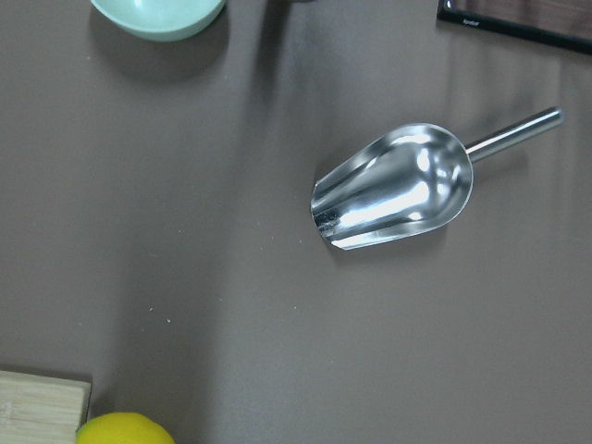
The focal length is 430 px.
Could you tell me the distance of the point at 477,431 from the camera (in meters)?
0.412

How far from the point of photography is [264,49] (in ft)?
1.404

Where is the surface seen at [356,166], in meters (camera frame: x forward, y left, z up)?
(0.397, -0.055, 0.050)

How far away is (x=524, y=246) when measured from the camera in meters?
0.431

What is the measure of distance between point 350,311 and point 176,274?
0.169 metres

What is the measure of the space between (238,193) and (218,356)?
0.155 meters

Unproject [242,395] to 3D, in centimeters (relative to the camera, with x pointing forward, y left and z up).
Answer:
(39.8, 5.1, -16.3)

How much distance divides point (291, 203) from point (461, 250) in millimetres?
175

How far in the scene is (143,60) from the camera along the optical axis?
418 mm

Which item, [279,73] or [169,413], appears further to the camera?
[279,73]

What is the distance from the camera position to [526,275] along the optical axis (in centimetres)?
42.9

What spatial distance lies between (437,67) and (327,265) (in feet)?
0.764

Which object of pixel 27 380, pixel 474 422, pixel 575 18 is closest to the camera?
pixel 27 380

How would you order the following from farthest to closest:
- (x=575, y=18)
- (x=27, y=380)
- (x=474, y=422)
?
1. (x=575, y=18)
2. (x=474, y=422)
3. (x=27, y=380)

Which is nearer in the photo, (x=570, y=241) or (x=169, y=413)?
(x=169, y=413)

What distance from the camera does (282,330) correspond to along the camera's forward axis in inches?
15.99

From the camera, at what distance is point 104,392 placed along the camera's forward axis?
389 mm

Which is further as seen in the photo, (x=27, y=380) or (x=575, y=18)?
(x=575, y=18)

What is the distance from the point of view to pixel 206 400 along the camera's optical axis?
396mm

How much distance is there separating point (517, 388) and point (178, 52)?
0.469 m

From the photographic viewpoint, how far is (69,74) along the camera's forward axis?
41.1 cm

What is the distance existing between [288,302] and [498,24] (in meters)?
0.354

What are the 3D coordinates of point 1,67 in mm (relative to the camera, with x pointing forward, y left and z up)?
(407, 283, 146)
